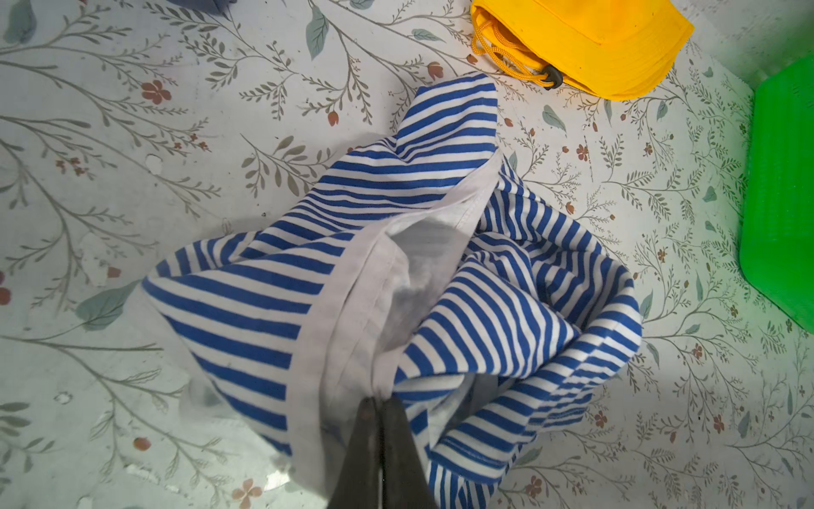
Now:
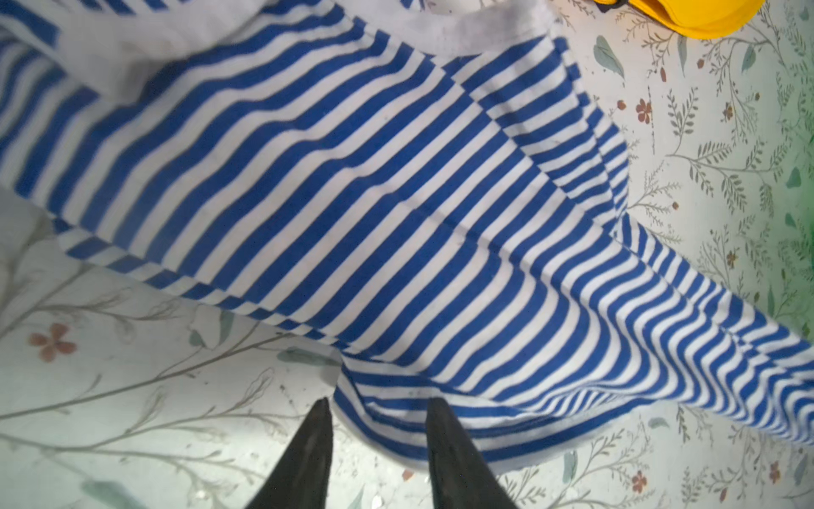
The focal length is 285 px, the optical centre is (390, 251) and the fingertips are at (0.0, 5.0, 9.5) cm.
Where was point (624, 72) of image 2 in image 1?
[565, 127]
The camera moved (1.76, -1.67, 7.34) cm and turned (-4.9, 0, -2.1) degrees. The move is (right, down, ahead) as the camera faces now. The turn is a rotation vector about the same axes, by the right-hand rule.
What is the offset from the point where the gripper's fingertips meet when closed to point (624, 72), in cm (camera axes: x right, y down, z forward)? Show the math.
In image 1: (565, 127)
Lens distortion: small
Corrected for the turn = (565, 127) rotated by (4.9, 0, 2.1) degrees = (577, 104)
Disparity in x = 577 - 624 = -47 px
Pixels from centre = 577 - 390 = 187 px
Depth = (focal length * move right - pixels from centre * move ahead) / disparity = (285 * 1.76 - 187 * 7.34) / (-47) = (501.6 - 1372.58) / (-47) = -870.98 / (-47) = 18.5 cm
Right of the camera ≈ 15.3 cm
Down from the camera ≈ -10.9 cm
From the fingertips = (right, down, depth) - fingertips = (15.3, -10.9, 18.5) - (0.0, 5.0, 9.5) = (15.3, -15.9, 9.0) cm
Would closing now pinch that exact spot? no
